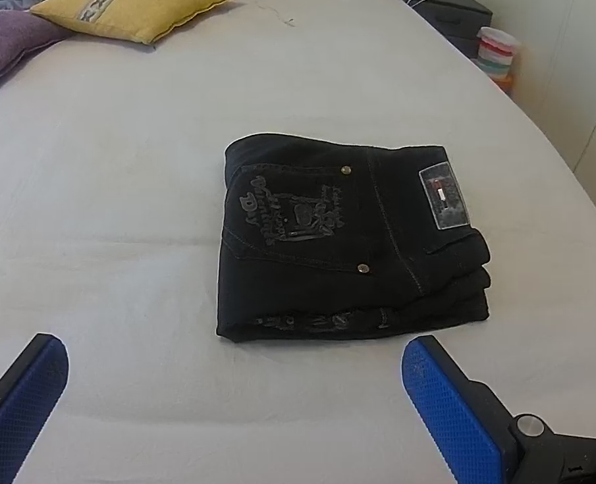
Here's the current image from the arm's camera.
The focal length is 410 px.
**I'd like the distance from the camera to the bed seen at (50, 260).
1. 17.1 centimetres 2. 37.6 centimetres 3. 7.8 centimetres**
2

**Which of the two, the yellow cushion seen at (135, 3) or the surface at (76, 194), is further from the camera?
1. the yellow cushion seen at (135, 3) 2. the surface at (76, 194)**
1

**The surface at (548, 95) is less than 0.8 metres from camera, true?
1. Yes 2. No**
2

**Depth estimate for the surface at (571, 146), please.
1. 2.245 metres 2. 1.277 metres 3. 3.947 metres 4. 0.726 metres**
2

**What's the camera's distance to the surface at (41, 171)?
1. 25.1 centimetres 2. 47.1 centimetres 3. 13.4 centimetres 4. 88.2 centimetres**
2

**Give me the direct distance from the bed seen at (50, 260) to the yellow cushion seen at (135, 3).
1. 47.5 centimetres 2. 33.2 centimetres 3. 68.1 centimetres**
3

